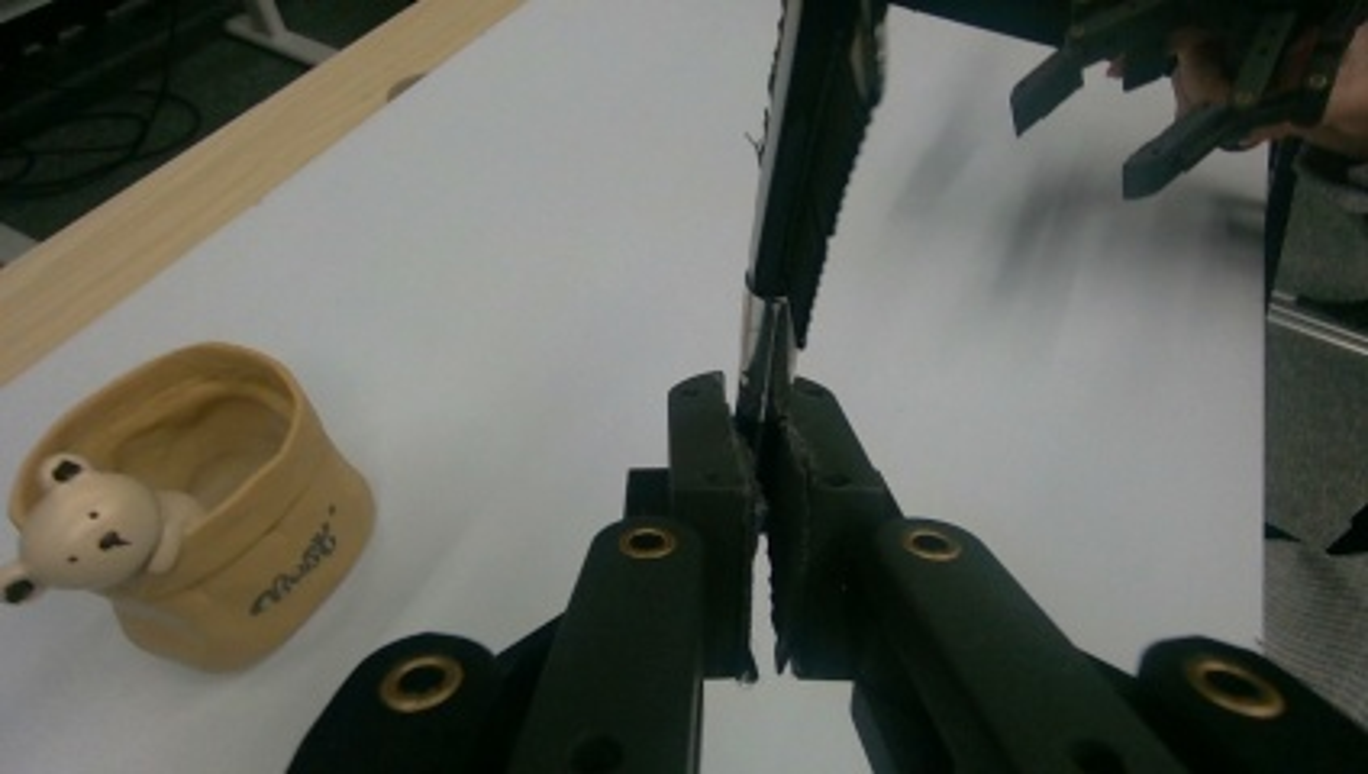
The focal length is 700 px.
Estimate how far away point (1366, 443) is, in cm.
112.0
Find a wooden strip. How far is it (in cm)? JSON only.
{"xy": [91, 266], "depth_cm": 37.0}
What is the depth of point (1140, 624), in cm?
26.5
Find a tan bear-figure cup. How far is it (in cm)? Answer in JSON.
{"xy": [201, 427], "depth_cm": 24.0}
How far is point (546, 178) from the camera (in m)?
0.397
